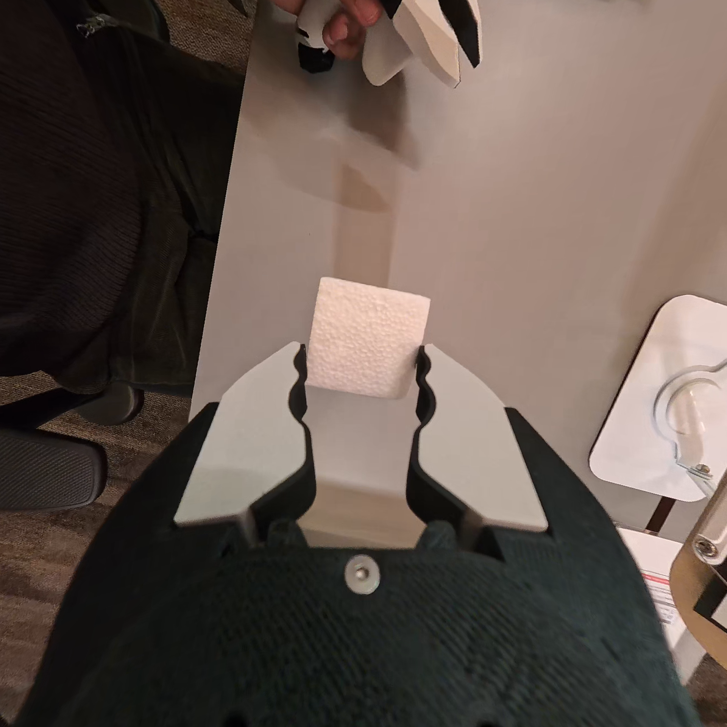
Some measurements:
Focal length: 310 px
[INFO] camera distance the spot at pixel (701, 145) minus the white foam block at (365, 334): 17 centimeters
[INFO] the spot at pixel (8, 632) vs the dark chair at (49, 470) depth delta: 96 centimeters
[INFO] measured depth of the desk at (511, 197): 31 centimeters
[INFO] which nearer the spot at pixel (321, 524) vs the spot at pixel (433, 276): The spot at pixel (433, 276)
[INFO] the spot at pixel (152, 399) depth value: 109 centimeters
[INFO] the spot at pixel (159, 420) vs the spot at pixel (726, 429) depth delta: 75 centimeters
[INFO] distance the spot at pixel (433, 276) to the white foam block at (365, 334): 22 centimeters
